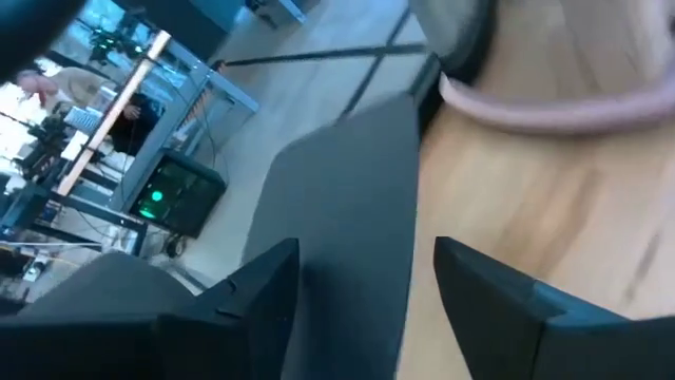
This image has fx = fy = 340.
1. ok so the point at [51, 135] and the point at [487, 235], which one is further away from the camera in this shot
The point at [51, 135].
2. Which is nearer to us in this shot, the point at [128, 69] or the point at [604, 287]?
The point at [604, 287].
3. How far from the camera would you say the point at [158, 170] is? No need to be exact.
Approx. 2.3 meters.
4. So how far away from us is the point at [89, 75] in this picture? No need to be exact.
Approx. 2.4 meters.
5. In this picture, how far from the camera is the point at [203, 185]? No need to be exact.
Approx. 2.5 meters.
